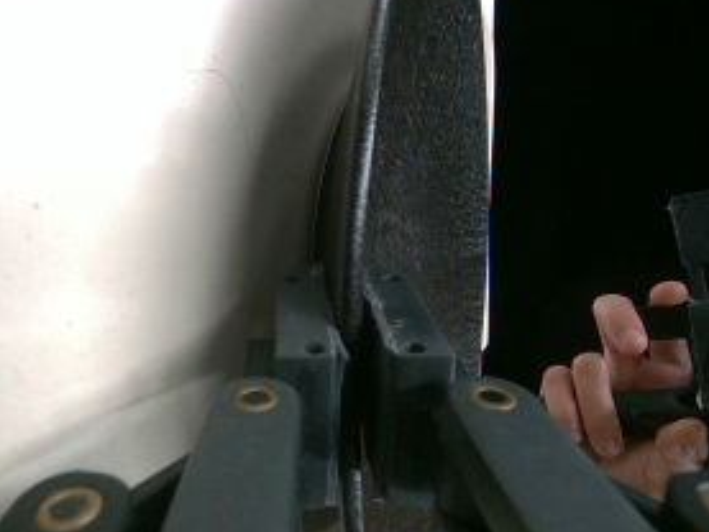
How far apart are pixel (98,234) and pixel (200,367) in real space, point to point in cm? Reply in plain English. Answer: The distance separating pixel (98,234) and pixel (200,367) is roughly 3.5cm.
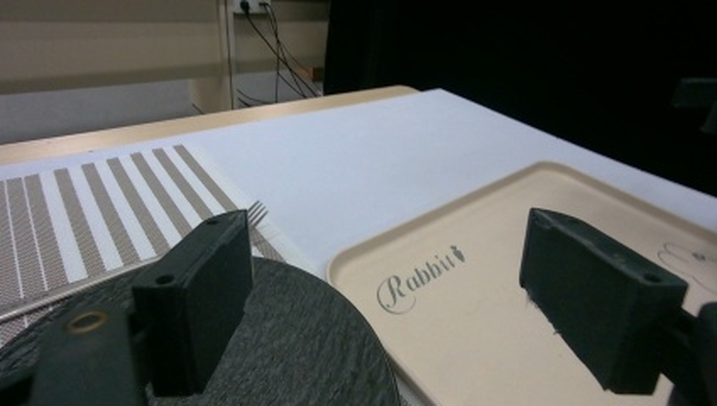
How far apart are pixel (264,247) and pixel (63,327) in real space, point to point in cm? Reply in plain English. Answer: The distance separating pixel (264,247) and pixel (63,327) is roughly 25.2cm.
